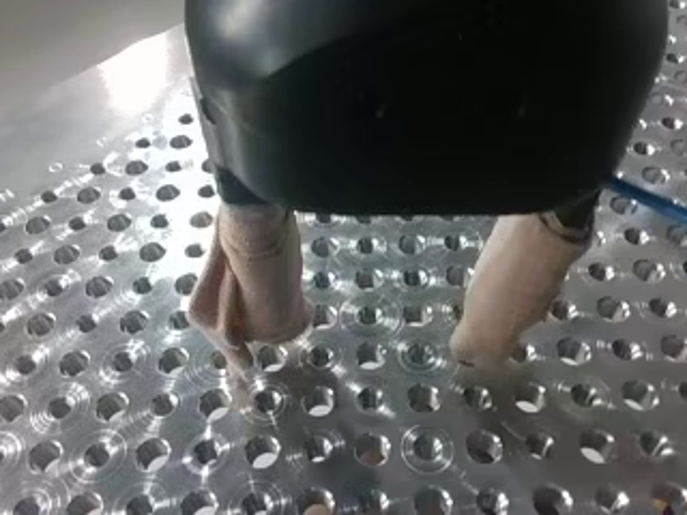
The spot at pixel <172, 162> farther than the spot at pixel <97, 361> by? 5.7 cm
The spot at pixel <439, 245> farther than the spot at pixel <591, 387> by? 3.7 cm
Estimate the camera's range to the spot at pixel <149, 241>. 21.8 cm
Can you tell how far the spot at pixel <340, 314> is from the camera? 19.3 cm
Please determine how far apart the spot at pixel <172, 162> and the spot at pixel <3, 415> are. 10.7 cm
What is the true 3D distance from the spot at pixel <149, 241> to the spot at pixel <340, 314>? 7.2 cm
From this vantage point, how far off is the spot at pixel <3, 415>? 17.8 cm
